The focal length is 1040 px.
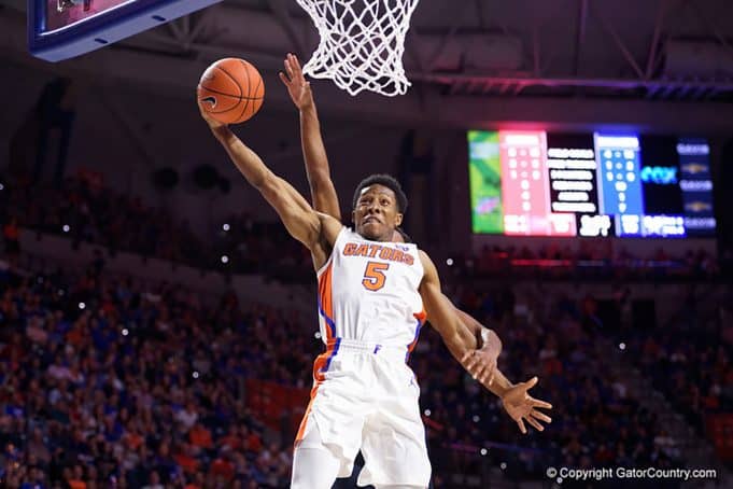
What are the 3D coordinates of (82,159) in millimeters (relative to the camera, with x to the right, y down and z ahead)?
(-5350, -1591, 19516)

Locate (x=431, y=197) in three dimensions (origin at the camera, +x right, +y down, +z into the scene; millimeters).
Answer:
(1288, -934, 20672)

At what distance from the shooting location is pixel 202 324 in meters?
15.7

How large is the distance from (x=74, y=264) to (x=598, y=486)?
8.75 meters

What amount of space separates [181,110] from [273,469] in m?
9.72

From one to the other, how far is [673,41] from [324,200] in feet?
47.9

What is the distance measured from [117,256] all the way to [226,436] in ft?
18.3

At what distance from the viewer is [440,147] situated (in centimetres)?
2048

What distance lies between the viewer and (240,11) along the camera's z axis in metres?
16.8

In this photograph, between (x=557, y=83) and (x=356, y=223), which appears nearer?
(x=356, y=223)

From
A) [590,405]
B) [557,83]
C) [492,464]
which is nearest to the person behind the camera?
[492,464]

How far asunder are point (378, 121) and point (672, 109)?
5538 millimetres

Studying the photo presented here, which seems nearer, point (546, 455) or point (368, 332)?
point (368, 332)

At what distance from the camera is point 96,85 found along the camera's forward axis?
61.1 feet

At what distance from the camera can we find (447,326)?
187 inches

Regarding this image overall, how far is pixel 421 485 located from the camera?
4258 mm

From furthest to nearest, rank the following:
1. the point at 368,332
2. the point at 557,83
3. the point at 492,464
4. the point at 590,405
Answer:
the point at 557,83
the point at 590,405
the point at 492,464
the point at 368,332

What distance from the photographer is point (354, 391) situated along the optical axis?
168 inches

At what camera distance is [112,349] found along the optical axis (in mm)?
12812

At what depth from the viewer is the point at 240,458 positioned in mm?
11742

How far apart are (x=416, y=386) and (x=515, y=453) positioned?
27.8 feet

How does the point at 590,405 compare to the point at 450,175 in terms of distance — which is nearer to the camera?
the point at 590,405

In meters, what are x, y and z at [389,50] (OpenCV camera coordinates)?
(0.16, -1.41, 7.54)
